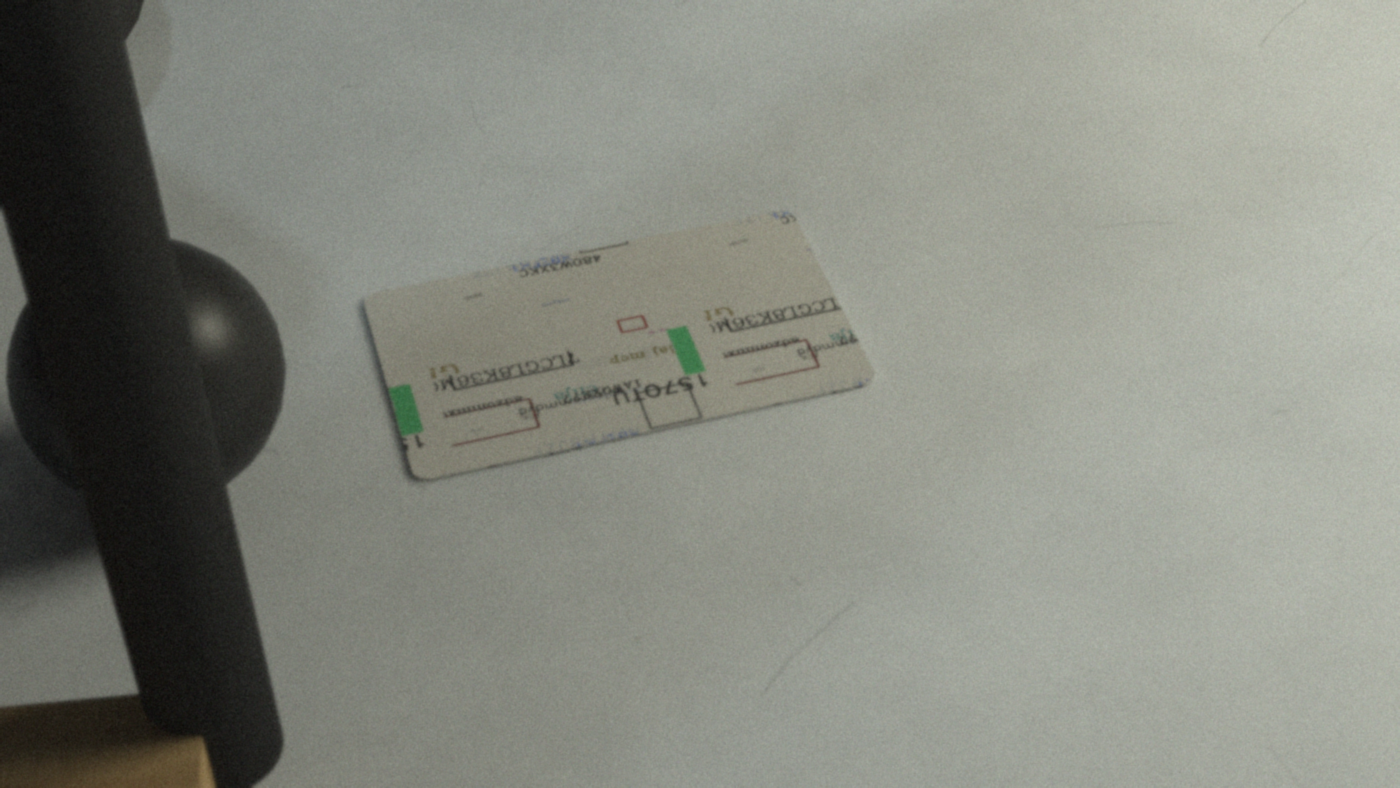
Q: What's nearer the camera in this picture, the spot at (133,339) or the card seen at (611,344)?
A: spot at (133,339)
Q: What's nearer the camera in this picture, the spot at (180,649) or the spot at (795,477)?
A: spot at (180,649)
Q: What is the direct line distance between the card seen at (611,344) and the spot at (348,230) (m)?
A: 0.065
